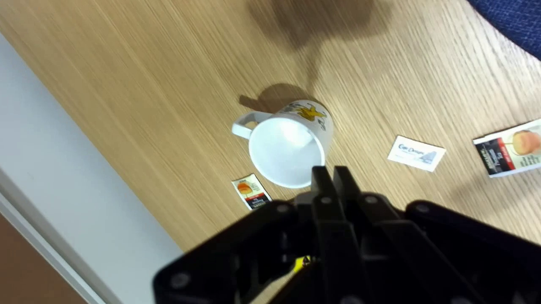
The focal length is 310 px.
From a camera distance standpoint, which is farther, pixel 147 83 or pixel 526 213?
pixel 147 83

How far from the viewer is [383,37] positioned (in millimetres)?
341

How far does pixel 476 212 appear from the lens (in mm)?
396

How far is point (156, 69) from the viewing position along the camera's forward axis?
0.490m

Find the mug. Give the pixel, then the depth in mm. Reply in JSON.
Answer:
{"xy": [288, 156], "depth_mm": 411}

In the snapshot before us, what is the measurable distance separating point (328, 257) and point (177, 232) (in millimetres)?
656

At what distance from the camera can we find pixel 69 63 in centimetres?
56.4

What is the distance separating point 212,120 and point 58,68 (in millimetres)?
338

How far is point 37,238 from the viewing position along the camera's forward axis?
21.78 inches

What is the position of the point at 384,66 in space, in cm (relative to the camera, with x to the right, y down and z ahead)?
(12.7, -9.9, 35.5)

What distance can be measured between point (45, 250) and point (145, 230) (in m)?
0.188

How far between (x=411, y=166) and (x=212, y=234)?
0.414 m

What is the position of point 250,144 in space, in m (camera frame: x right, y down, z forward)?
(-0.027, -0.011, 0.370)

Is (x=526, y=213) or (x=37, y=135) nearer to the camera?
(x=526, y=213)

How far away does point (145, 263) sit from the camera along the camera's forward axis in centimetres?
68.2

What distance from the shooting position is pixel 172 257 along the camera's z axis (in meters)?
0.729

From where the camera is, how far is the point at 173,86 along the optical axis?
0.492 meters
